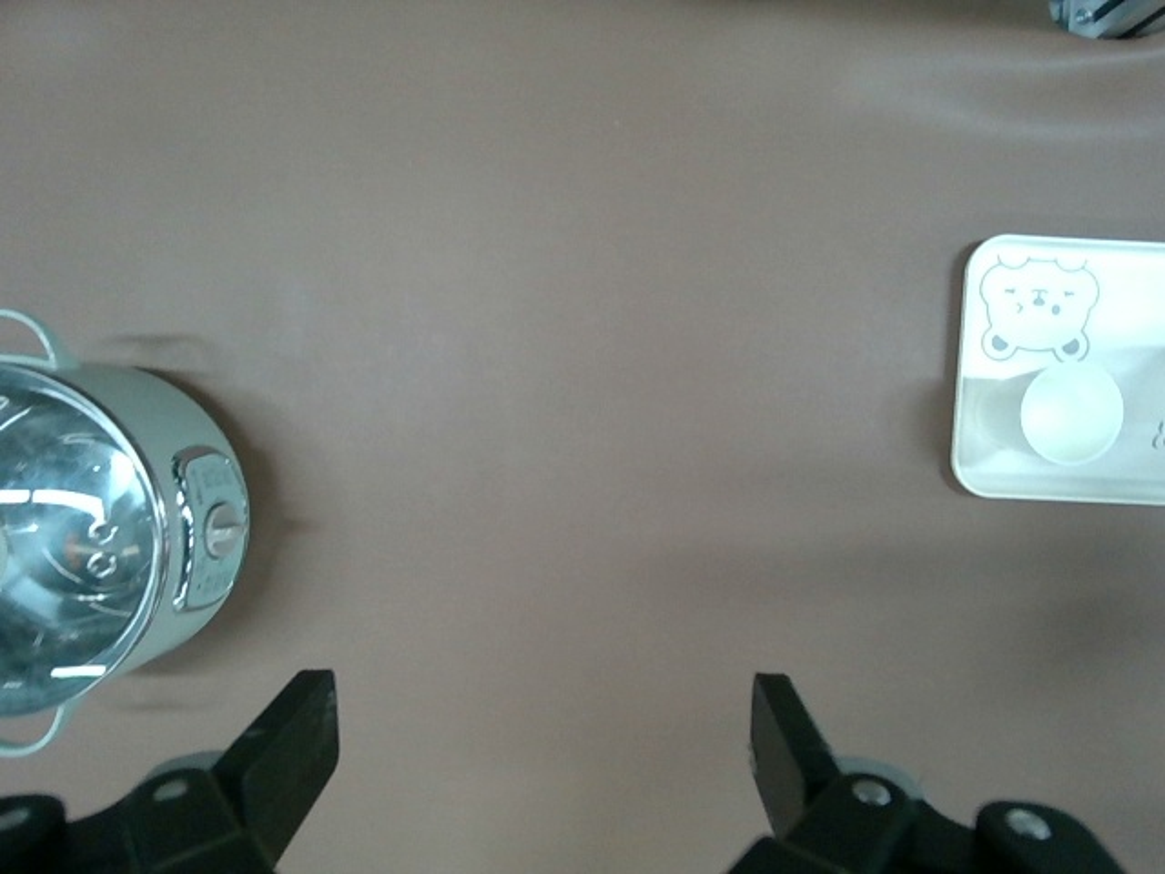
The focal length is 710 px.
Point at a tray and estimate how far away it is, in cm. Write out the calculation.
Location: (1129, 348)
Edges: (1056, 499), (1067, 239)
Apparent size = sqrt((1067 - 1056)**2 + (499 - 239)**2) = 260 px
Real size ~ 22.2 cm
Distance from the camera = focal length * real size / apparent size = 710 * 22.2 / 260 = 60.6 cm
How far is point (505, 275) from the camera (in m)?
0.597
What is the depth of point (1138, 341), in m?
0.602
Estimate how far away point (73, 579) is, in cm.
53.6
